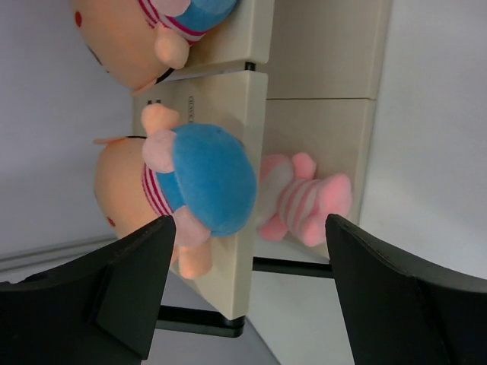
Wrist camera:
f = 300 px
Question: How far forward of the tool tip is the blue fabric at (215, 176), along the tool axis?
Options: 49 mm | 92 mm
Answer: 49 mm

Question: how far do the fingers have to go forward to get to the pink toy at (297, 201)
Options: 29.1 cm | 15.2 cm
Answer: 15.2 cm

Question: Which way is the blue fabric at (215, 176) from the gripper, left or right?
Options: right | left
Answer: left

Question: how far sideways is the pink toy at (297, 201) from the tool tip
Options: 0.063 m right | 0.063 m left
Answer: 0.063 m right

